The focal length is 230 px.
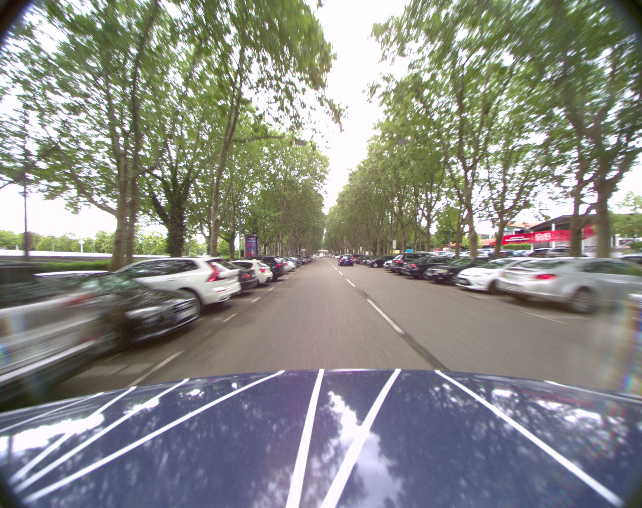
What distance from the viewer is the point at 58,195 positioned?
18.5 m

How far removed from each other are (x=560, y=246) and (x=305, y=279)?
167ft

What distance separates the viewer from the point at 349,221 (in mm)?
54128

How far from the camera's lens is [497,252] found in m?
22.7

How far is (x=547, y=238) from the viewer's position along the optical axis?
40.6 m

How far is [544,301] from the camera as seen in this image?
591cm

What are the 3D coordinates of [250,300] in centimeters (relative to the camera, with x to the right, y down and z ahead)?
(-281, 170, 876)

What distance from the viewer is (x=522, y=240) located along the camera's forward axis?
4555 cm

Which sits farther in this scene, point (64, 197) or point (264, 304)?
point (64, 197)

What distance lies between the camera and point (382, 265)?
25875mm

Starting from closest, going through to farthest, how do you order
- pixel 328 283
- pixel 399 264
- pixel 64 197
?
pixel 328 283
pixel 399 264
pixel 64 197

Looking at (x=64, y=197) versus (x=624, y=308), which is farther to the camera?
(x=64, y=197)

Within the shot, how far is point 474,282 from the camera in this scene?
8.73 meters

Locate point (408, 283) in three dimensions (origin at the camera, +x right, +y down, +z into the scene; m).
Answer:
(4.71, 1.48, 12.36)

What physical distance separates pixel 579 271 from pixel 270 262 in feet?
41.2

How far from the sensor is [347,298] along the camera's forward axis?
27.5ft

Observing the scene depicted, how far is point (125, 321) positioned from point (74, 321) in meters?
1.23

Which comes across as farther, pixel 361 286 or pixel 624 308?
pixel 361 286

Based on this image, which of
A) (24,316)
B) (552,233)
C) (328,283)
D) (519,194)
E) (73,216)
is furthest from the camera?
(552,233)

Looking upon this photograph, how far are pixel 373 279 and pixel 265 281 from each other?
6890mm

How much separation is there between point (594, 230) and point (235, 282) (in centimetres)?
1344

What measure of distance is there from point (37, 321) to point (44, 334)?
14 cm

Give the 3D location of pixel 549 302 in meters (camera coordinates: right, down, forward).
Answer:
(5.94, 1.19, 5.88)
